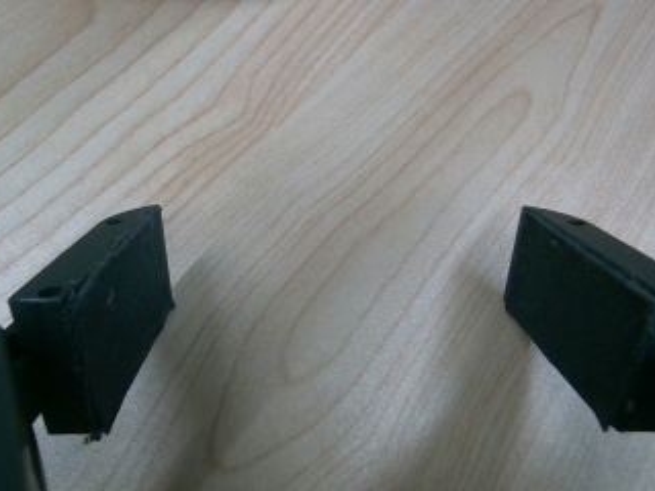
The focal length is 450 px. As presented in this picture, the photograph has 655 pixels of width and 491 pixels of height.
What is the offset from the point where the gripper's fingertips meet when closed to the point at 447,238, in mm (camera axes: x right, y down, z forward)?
(24, -4, 0)

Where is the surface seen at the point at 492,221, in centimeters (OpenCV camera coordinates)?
(4.2, -0.6, 11.5)

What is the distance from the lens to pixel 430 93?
131 mm

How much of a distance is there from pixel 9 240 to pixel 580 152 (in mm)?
151

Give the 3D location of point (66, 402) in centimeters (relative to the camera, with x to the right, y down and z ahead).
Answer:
(-4.0, 2.4, 6.5)

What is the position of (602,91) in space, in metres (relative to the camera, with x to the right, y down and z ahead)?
(0.082, -0.046, 0.134)

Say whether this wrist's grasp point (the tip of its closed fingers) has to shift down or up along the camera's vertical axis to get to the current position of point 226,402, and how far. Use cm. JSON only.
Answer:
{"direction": "down", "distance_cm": 3.1}

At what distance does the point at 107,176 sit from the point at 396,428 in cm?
9.4

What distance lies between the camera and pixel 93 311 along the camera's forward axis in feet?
0.218

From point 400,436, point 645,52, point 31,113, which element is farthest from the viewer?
point 645,52

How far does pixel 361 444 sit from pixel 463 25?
0.419 feet

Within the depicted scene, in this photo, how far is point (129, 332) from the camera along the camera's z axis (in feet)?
0.256

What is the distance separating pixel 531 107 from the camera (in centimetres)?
13.0

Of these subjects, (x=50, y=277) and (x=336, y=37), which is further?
(x=336, y=37)

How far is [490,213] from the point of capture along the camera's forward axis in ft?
0.379

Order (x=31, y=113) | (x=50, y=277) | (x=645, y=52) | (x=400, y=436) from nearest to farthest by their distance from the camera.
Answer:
(x=50, y=277)
(x=400, y=436)
(x=31, y=113)
(x=645, y=52)

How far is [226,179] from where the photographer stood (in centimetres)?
11.6

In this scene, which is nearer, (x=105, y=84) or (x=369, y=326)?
(x=369, y=326)

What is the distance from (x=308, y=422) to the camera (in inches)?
3.65

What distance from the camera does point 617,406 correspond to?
0.068 meters

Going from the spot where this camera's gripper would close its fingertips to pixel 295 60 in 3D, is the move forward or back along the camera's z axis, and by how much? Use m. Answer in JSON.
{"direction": "forward", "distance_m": 0.021}

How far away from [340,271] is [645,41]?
126 mm

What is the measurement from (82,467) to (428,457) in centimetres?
7.0

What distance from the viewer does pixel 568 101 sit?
0.132m

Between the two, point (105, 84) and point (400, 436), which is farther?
point (105, 84)

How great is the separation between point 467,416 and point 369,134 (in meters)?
0.075

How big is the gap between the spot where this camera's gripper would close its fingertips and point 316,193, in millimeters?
18
